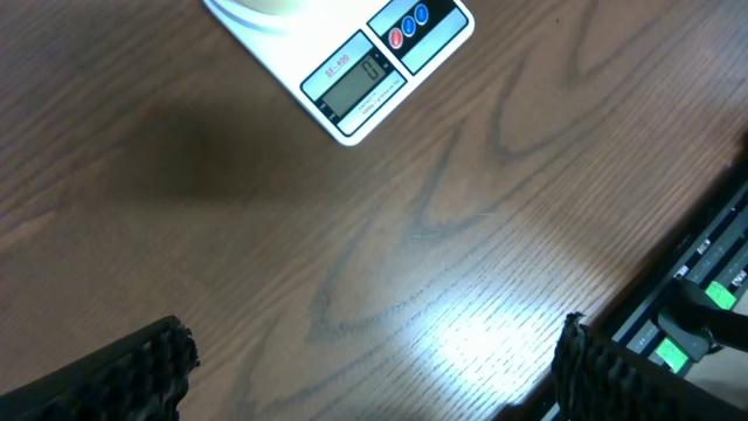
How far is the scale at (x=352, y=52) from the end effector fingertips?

About 10.1 inches from the scale.

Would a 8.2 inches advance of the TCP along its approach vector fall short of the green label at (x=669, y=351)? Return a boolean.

False

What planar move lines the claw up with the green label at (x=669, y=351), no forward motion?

Just 9.5 inches right and 6.6 inches down.

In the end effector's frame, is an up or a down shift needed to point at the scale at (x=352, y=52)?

You'd move up.

